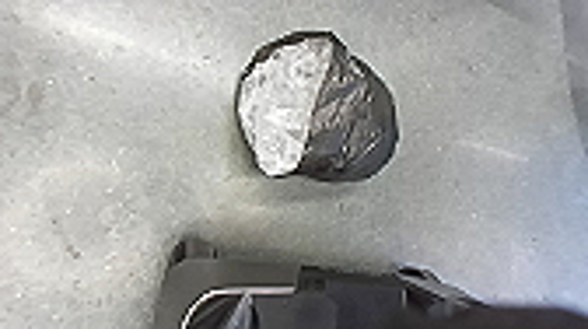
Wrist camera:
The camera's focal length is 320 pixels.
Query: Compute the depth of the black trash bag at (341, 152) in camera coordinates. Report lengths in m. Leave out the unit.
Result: 0.624
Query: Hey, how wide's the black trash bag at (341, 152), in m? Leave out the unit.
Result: 0.326
